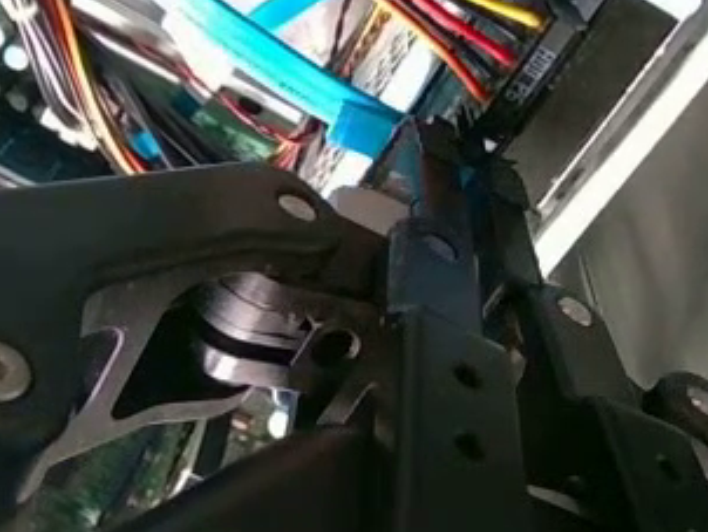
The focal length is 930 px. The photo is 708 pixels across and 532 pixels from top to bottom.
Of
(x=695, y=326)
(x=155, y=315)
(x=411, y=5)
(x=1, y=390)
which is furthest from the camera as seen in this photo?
(x=695, y=326)

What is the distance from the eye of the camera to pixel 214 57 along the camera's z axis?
0.250 m

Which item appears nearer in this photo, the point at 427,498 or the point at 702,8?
the point at 427,498

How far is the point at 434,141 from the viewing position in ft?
0.469

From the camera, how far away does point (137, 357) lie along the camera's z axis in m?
0.098

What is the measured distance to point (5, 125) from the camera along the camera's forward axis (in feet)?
0.999

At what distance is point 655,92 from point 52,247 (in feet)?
0.357

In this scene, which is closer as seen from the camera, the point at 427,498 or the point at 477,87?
the point at 427,498

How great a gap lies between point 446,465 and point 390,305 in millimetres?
27

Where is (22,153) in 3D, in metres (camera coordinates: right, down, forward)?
(-0.106, -0.036, 0.300)

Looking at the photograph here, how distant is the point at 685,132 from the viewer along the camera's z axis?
0.277 m

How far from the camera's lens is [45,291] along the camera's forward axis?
8.1 cm

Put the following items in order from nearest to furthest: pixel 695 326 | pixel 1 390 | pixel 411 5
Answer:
1. pixel 1 390
2. pixel 411 5
3. pixel 695 326

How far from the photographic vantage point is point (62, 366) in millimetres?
75

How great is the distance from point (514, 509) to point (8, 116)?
0.272m

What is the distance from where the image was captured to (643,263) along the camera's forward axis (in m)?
0.266

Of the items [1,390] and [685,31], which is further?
[685,31]

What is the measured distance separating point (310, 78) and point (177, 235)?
65 millimetres

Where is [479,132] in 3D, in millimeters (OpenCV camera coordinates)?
(21, -23, 156)

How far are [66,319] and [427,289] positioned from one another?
0.141 feet

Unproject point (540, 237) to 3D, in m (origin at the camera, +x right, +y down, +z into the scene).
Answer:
(0.035, -0.005, 0.172)

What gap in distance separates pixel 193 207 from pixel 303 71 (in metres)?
0.059

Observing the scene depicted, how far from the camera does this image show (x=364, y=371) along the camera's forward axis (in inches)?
3.88
